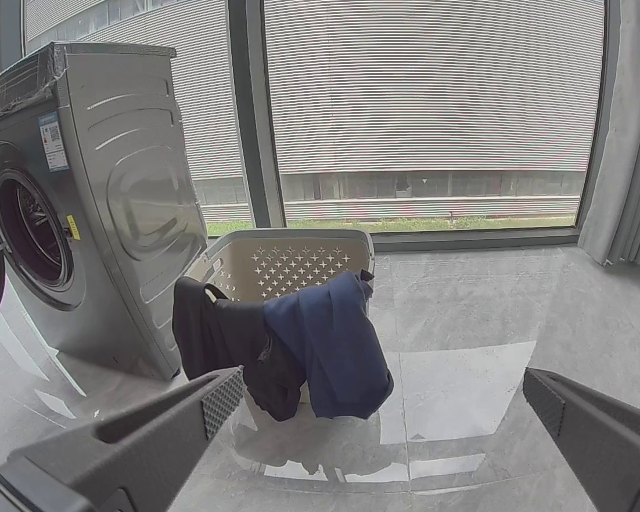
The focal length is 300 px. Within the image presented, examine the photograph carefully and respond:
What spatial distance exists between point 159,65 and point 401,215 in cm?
105.8

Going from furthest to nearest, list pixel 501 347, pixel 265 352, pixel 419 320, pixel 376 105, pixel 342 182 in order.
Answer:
pixel 342 182 > pixel 376 105 > pixel 419 320 > pixel 501 347 > pixel 265 352

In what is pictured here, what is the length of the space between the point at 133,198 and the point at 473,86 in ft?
3.879

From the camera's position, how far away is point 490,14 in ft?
2.572

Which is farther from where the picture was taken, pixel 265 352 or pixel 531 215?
pixel 531 215

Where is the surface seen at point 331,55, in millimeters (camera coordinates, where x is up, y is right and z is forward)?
(742, 19, 978)

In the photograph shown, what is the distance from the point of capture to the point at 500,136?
1.028 metres

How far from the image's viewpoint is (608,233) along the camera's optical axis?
2.800 feet

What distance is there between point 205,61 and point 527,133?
135.8 cm

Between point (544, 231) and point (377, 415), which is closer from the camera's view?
point (377, 415)

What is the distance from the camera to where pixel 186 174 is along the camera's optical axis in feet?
2.805

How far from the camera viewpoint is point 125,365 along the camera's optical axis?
79.4 cm

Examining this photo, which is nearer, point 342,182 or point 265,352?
point 265,352

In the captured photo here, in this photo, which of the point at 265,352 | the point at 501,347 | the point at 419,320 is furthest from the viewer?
the point at 419,320

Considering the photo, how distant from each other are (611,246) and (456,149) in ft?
2.568

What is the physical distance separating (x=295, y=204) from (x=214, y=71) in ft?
2.128

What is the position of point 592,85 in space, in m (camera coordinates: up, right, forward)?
(0.709, 1.137, 0.819)

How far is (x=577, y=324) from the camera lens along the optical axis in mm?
742

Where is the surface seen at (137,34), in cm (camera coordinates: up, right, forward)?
(89.4, -82.3, 99.7)

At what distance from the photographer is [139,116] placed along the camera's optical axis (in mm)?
639

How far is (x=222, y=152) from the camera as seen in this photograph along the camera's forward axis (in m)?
1.226

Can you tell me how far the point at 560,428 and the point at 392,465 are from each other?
0.620m

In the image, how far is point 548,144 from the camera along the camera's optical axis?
1.002 m
